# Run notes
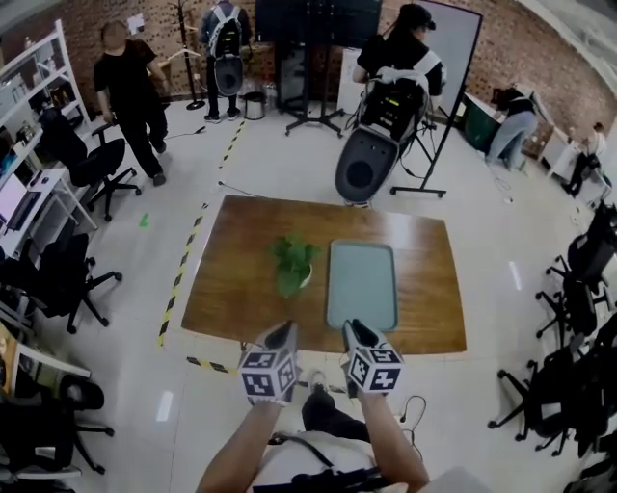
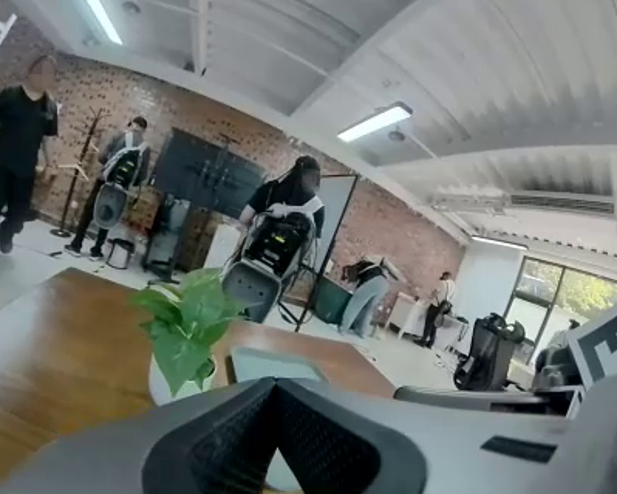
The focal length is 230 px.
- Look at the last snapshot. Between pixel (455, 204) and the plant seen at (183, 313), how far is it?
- Approx. 16.9 feet.
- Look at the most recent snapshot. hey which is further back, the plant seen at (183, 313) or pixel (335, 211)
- Pixel (335, 211).
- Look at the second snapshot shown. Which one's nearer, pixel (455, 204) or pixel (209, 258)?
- Pixel (209, 258).
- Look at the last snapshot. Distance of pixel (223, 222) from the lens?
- Approx. 10.1 feet.
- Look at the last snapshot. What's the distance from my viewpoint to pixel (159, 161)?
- Approx. 7.0 feet.
